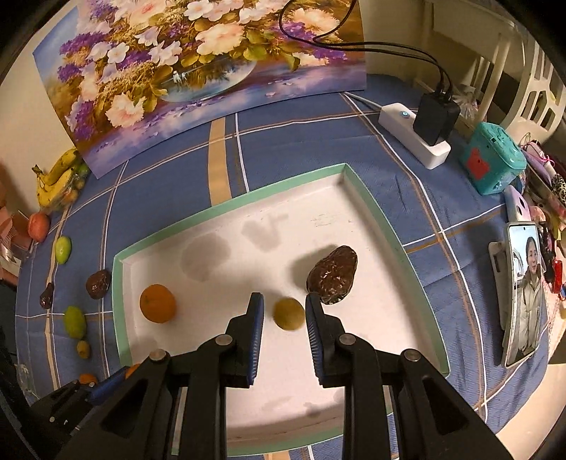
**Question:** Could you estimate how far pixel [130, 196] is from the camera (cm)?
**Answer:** Around 27.4cm.

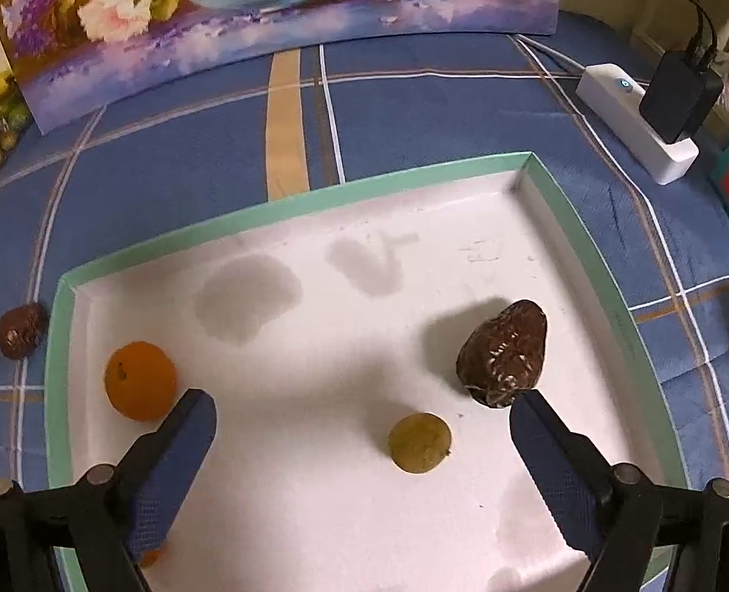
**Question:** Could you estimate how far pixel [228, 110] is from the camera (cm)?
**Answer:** Around 26.3cm.

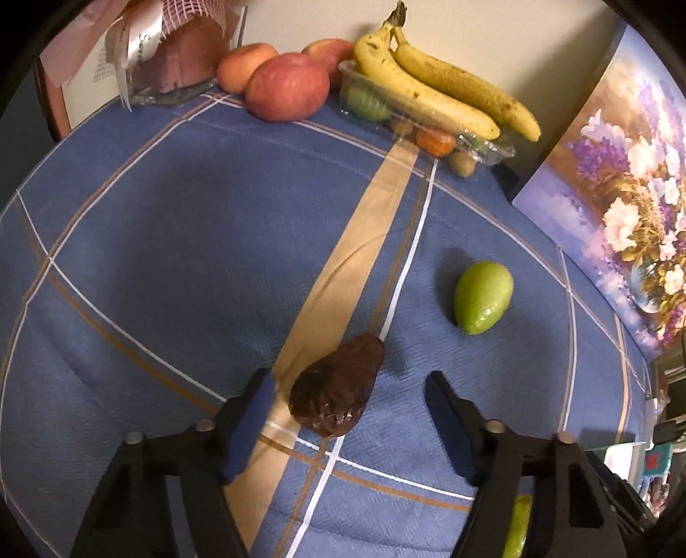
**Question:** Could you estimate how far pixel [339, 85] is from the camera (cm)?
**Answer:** Around 19.4cm.

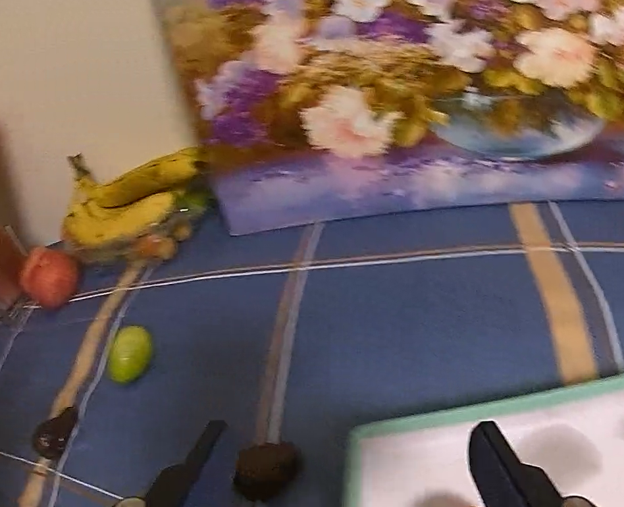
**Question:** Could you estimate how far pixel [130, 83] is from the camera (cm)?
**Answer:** Around 43.4cm.

